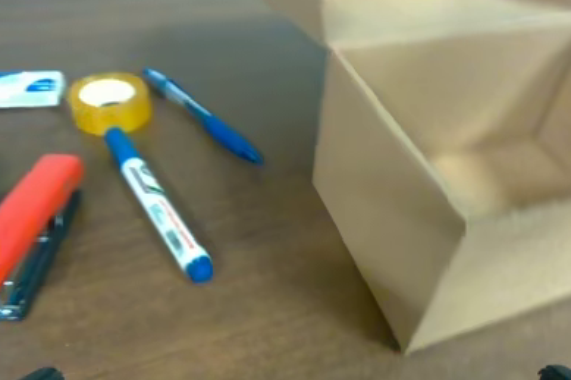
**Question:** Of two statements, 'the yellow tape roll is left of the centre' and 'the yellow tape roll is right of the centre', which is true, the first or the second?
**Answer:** The first.

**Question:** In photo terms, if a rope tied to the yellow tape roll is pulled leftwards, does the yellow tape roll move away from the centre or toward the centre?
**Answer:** Away from the centre.

